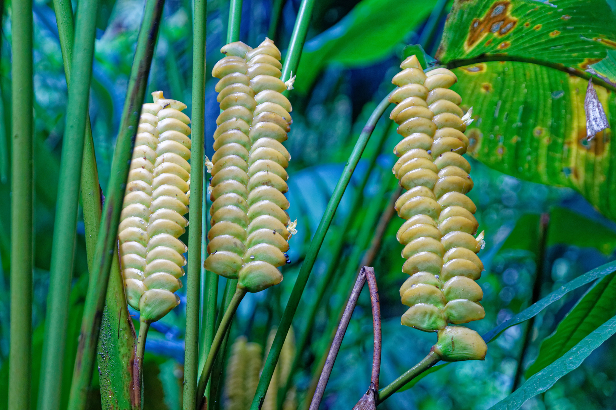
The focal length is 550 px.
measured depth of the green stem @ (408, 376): 36.0 cm.
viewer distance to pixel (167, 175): 38.6 cm.
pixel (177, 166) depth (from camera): 39.1 cm.
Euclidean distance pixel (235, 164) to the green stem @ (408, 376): 18.4 cm.
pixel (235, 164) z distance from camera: 38.2 cm.
